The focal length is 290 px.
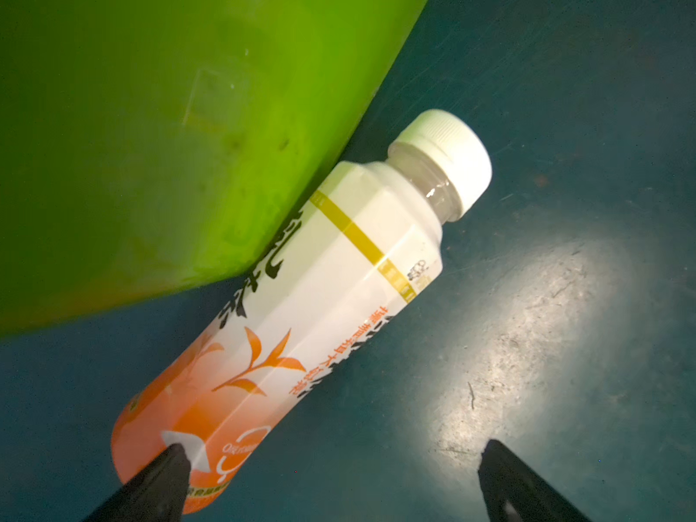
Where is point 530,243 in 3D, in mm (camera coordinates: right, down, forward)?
(93, -7, 155)

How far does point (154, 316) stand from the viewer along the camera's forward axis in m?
0.160

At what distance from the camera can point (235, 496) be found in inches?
6.34

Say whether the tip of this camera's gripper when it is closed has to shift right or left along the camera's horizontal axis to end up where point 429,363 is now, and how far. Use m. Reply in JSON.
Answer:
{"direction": "right", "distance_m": 0.049}

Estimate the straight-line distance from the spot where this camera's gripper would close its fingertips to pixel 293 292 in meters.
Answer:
0.050

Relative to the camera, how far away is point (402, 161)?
0.113 m

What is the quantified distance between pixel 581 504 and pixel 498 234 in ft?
0.475

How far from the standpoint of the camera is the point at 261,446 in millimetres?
160

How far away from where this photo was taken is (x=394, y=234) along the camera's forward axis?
9.9 centimetres

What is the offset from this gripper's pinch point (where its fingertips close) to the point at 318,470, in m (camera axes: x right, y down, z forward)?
(-0.012, 0.055, 0.069)

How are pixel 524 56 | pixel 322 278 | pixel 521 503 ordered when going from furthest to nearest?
pixel 524 56, pixel 322 278, pixel 521 503

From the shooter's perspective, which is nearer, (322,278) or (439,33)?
(322,278)

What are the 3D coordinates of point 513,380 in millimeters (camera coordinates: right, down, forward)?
(88, 60, 156)

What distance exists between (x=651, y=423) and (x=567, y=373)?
0.162 ft

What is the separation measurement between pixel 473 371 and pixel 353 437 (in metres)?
0.074

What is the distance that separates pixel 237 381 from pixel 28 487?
0.197m

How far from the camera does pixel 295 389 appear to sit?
0.356 feet

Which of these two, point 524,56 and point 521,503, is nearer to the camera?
point 521,503

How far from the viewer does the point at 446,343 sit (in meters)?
0.157

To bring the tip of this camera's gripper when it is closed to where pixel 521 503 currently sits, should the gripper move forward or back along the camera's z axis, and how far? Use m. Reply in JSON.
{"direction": "back", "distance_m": 0.020}

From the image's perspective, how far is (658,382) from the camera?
0.155 m

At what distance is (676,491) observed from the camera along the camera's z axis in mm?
155

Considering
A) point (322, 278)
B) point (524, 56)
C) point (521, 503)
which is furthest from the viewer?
point (524, 56)

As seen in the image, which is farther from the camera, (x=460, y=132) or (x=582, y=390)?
(x=582, y=390)

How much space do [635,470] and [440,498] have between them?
10.3 cm

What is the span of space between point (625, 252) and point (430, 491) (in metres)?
0.155

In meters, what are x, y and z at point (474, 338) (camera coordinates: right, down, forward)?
(0.067, 0.039, 0.156)
